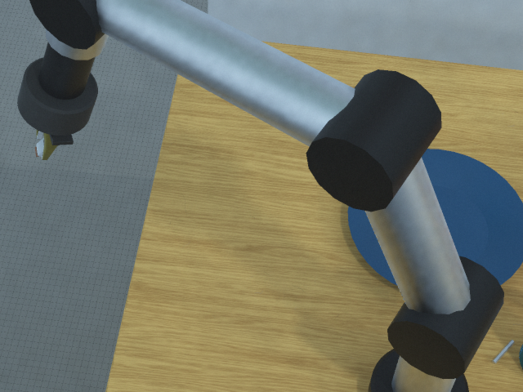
**Is it the spot at pixel (140, 363) or the spot at pixel (396, 190) that's closer to the camera?**
the spot at pixel (396, 190)

**Is it the spot at pixel (428, 386) or the spot at pixel (256, 265) that's closer to the camera?**
the spot at pixel (428, 386)

**Is it the spot at pixel (498, 174) or the spot at pixel (386, 363) that's closer to the camera?**
the spot at pixel (386, 363)

**For this image, determine the depth of the spot at pixel (279, 389). I need it in cm. Roughly is fine.**
115 cm

**Can you estimate how far the spot at pixel (498, 174) is from the spot at pixel (140, 363)? I need it in cm. Roughly is fine.**
51 cm

**The spot at pixel (428, 386) is how far from the spot at pixel (256, 265)? I need it in cm. Roughly is fine.**
28 cm

